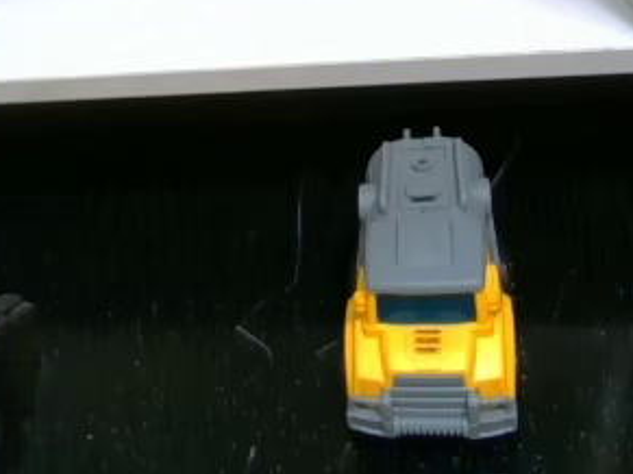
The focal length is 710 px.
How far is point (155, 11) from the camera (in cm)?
36.8
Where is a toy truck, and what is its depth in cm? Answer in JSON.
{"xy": [429, 309], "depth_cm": 22.8}
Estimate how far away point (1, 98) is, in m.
0.329
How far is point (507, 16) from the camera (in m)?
0.320
